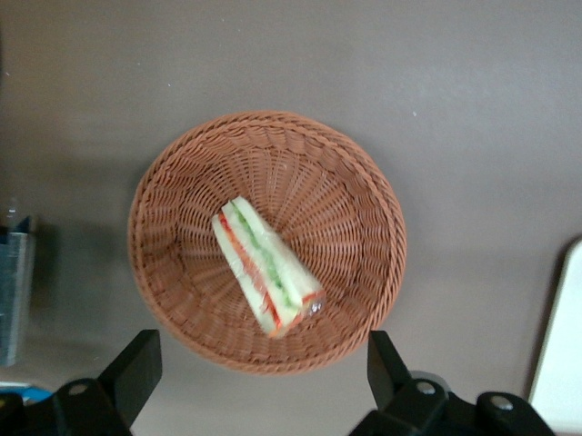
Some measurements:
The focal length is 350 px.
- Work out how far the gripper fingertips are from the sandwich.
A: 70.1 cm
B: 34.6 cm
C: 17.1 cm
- C
